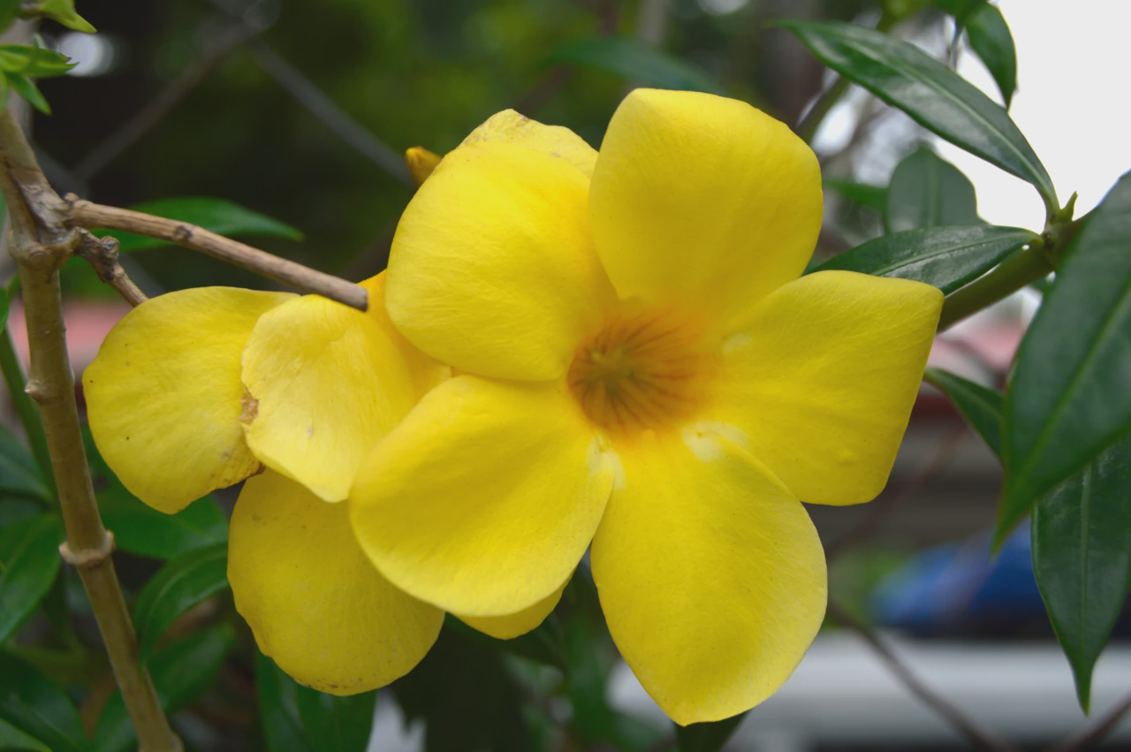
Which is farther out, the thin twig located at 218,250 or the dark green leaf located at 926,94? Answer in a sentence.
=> Measured from the camera, the farther of the thin twig located at 218,250 and the dark green leaf located at 926,94 is the dark green leaf.
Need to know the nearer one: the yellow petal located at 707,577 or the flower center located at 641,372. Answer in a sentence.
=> From the camera's viewpoint, the closer of the yellow petal located at 707,577 and the flower center located at 641,372 is the yellow petal.
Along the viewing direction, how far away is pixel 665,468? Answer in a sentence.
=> Pixel 665,468 appears at a camera distance of 174mm.
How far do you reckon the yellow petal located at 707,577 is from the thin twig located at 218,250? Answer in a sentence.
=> Taking depth into account, the yellow petal located at 707,577 and the thin twig located at 218,250 are 82mm apart.
